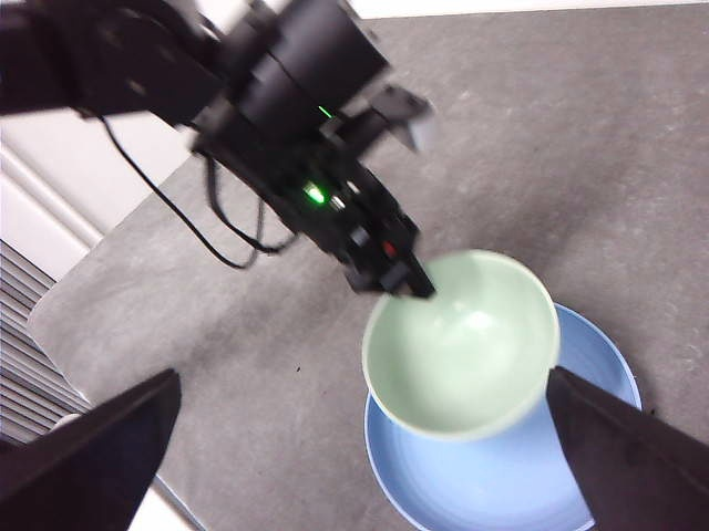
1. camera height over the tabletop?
The camera is at 383mm.
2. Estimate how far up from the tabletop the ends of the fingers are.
I'd estimate 278mm.
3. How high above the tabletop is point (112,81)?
It's 312mm up.
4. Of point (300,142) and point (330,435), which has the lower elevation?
It's point (330,435).
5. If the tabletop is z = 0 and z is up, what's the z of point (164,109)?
It's 289mm up.
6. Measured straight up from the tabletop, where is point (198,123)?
It's 275mm up.
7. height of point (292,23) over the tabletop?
It's 298mm up.
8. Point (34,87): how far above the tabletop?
Its height is 326mm.
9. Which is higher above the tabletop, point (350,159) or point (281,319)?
It's point (350,159).
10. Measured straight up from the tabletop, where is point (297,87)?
Its height is 273mm.
